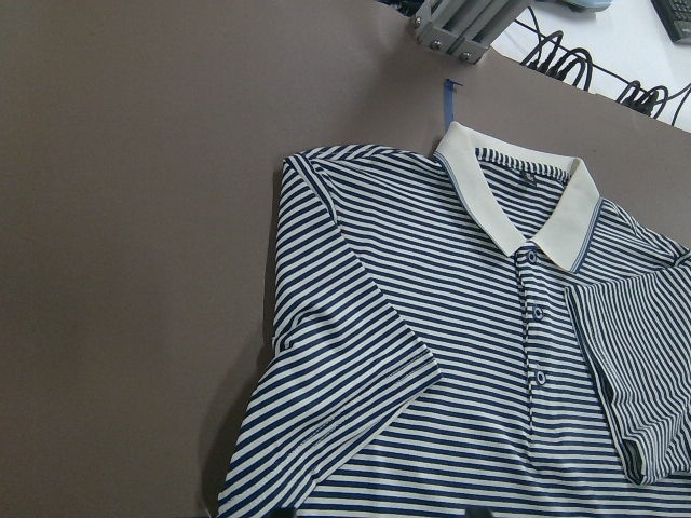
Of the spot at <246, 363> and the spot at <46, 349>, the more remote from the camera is the spot at <246, 363>.
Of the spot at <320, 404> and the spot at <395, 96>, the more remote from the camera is the spot at <395, 96>.
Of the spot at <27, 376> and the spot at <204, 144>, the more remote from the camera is the spot at <204, 144>.
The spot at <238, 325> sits 11.9 inches from the camera.
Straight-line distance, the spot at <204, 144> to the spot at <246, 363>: 5.7 inches.
